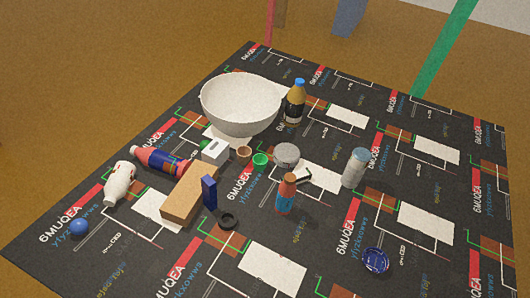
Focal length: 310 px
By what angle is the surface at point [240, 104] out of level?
51°
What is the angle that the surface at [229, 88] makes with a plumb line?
22°
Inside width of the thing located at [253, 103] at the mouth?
25.0 cm
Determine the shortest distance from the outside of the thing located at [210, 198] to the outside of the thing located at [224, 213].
2.5 cm
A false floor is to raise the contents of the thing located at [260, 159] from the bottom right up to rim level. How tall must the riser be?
3.7 cm
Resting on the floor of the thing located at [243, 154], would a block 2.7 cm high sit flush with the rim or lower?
yes
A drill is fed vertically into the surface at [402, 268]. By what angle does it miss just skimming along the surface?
90°
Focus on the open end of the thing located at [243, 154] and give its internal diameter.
4.1 cm
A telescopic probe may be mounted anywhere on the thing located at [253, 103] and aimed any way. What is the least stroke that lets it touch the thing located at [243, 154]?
3.1 cm
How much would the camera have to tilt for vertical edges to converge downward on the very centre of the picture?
43°
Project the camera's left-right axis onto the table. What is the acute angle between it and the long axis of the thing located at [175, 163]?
22°
